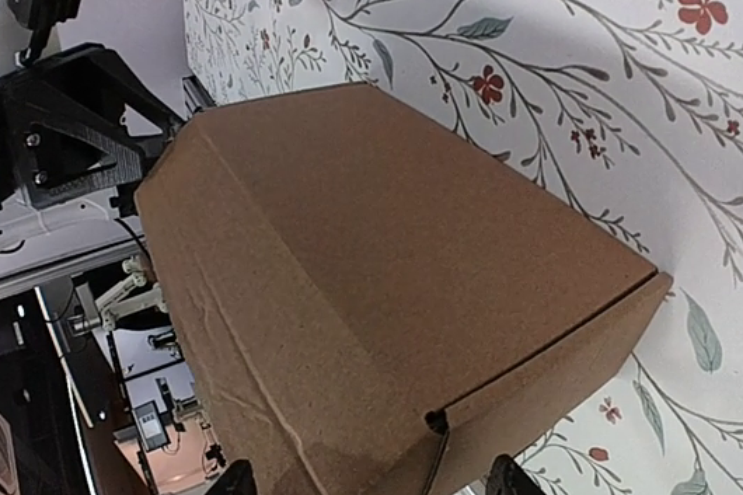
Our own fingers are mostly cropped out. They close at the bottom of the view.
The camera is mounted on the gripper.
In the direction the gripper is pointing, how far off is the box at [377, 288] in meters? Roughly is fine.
0.04 m.
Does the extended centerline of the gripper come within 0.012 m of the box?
No.
